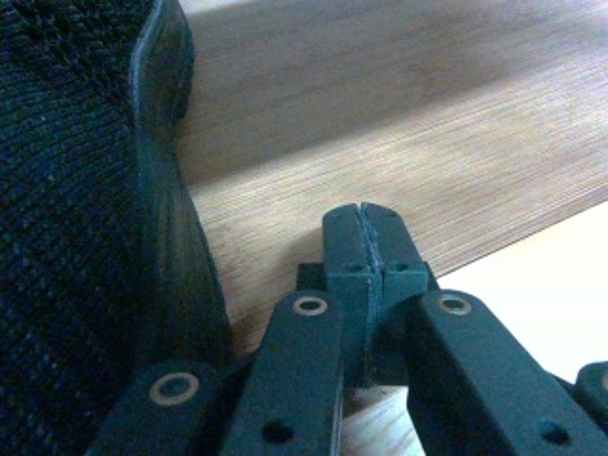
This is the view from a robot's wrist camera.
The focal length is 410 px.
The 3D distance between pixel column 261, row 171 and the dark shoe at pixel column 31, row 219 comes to 7 cm.
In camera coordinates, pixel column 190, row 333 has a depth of 9 cm.
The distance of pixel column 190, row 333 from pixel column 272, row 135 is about 8 cm.
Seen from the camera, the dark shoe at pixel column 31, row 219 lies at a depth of 8 cm.
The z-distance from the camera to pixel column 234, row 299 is 11 cm.
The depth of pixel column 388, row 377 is 8 cm.
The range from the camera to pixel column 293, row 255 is 12 cm.
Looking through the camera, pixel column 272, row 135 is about 14 cm away.
